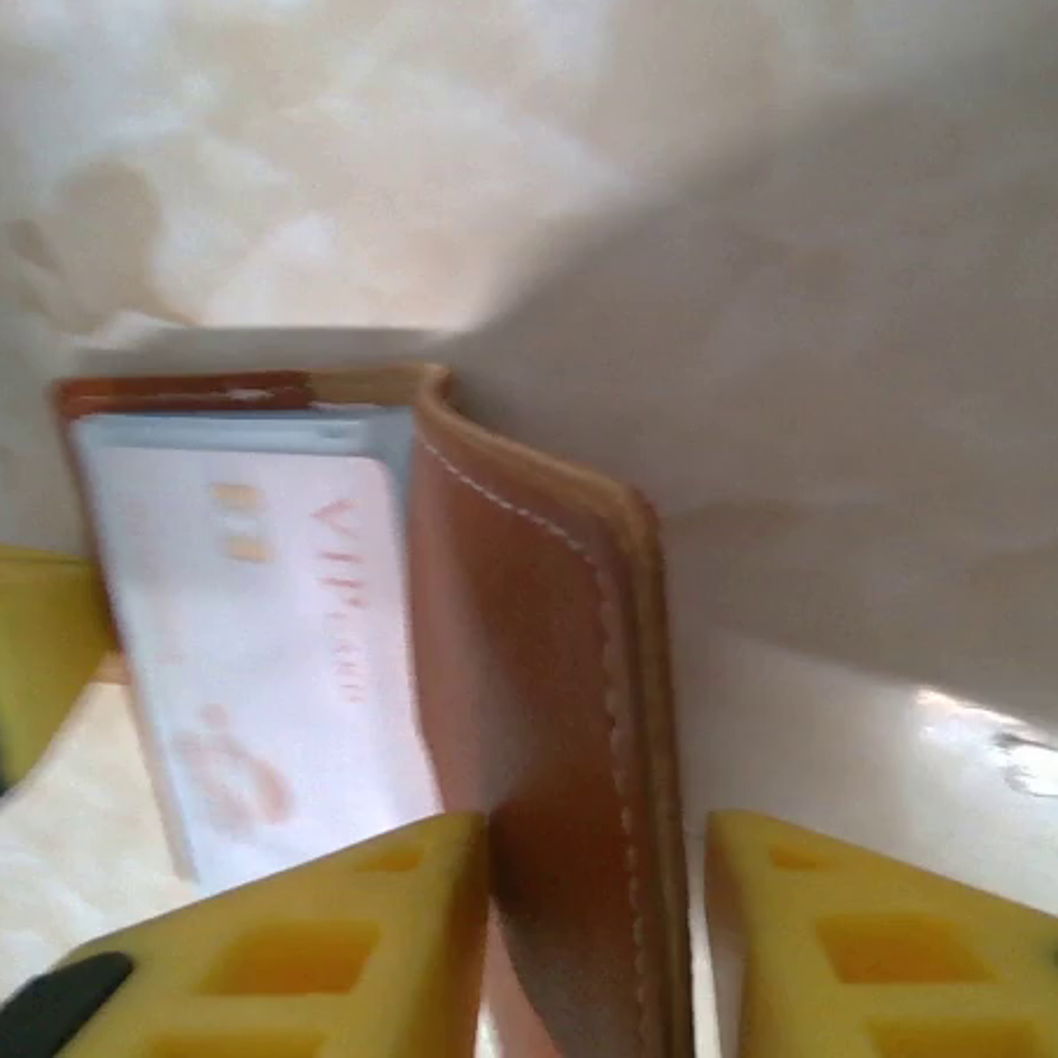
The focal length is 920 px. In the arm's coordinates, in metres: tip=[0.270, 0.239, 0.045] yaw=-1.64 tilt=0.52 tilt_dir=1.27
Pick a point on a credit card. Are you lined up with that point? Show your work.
Credit card: at (269, 639)
Spot straight below the gripper: (598, 855)
Offset right in the image ≈ -0.065 m
Offset up in the image ≈ 0.000 m
Image right, in the arm's axes = (cos(yaw), sin(yaw)) = (cos(-1.64), sin(-1.64)) = (-0.069, -0.998)
Image up, in the arm's axes = (-sin(yaw), cos(yaw)) = (0.998, -0.069)
Move = offset right × image right + offset up × image up = -0.065 × (-0.069, -0.998) + 0.000 × (0.998, -0.069) = (0.004, 0.065) m
Goal = tip + move = (0.270, 0.239) + (0.004, 0.065) = (0.274, 0.304) m
Length of the move = √(0.004² + 0.065²) = 0.065 m
Lined up (within 0.02 m)? 0.065 ≥ 0.02, so no
